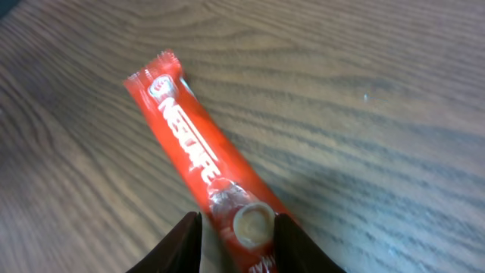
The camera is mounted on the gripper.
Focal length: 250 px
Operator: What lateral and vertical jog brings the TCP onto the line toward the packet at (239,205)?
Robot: Jog 0.0cm left and 0.3cm up.
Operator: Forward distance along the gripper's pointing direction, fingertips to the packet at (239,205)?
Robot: 0.8cm forward.
